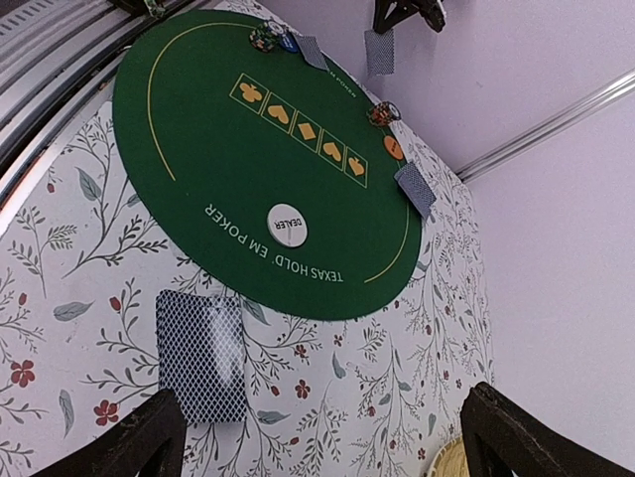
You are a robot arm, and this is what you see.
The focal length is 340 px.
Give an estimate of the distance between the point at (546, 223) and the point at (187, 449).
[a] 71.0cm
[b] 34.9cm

[a] 71.0cm

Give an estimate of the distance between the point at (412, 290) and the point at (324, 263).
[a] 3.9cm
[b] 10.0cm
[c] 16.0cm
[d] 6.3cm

[c] 16.0cm

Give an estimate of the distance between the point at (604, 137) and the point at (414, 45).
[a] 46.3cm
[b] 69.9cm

[a] 46.3cm

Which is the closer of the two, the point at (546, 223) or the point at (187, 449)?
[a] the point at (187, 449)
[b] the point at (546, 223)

[a] the point at (187, 449)

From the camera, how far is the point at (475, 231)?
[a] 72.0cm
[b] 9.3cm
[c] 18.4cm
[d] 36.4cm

[a] 72.0cm

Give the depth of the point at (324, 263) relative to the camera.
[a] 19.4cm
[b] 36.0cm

[b] 36.0cm

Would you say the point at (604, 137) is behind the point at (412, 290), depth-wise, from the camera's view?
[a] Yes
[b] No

[a] Yes

